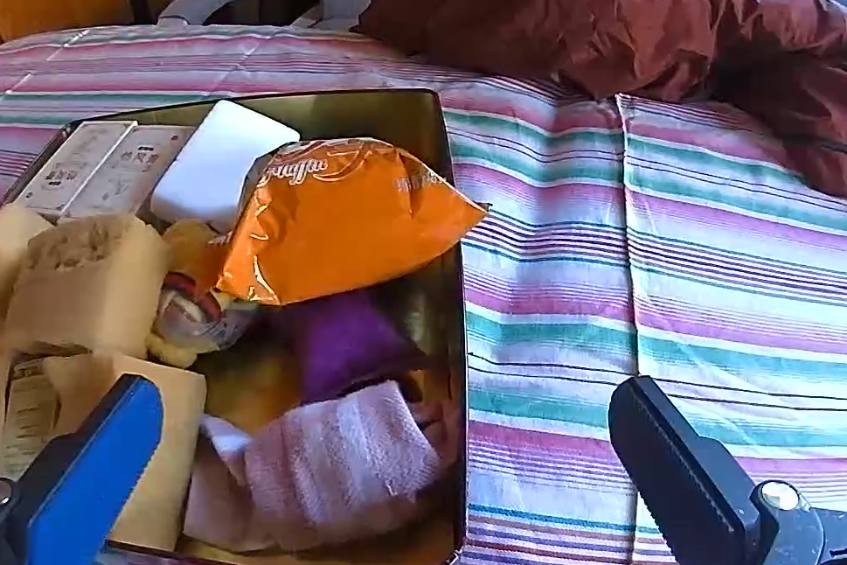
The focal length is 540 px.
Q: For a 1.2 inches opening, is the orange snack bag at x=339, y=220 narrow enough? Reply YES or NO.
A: NO
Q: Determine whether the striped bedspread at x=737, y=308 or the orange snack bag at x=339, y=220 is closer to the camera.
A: The orange snack bag
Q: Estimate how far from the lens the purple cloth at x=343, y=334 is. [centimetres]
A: 21.6 centimetres
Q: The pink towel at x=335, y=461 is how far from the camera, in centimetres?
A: 16.3 centimetres
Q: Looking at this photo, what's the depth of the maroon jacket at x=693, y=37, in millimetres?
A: 360 millimetres
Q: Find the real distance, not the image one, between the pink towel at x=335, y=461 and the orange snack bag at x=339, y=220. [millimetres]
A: 90 millimetres
